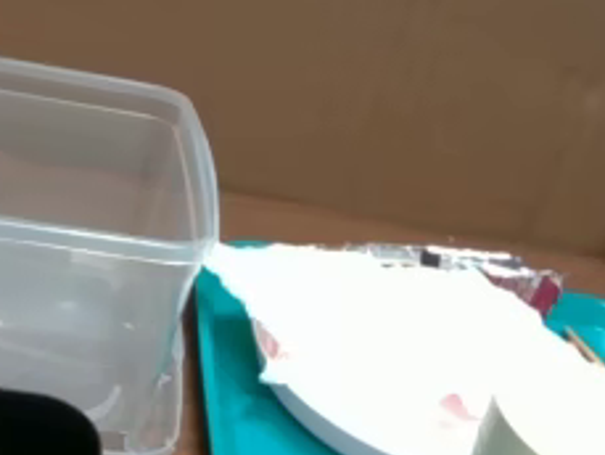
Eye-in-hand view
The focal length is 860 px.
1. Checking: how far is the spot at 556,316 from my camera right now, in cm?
56.7 cm.
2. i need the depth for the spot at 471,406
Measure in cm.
43.6 cm.
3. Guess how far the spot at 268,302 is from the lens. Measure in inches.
16.2 in.
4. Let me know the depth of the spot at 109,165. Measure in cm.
45.7 cm.
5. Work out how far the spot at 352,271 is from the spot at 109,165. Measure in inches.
5.5 in.
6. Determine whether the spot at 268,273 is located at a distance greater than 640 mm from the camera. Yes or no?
No.
